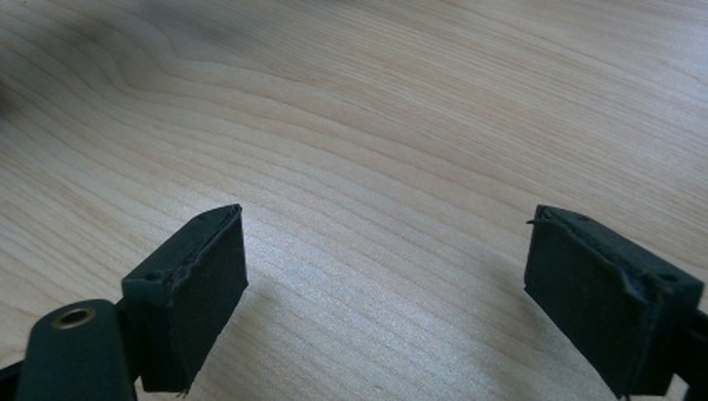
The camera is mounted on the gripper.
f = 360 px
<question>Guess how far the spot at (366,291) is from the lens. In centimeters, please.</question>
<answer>10.8 cm</answer>
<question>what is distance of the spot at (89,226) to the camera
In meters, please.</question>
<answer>0.120 m</answer>
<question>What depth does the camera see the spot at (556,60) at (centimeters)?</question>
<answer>16.2 cm</answer>
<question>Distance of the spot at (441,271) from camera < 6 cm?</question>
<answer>No</answer>
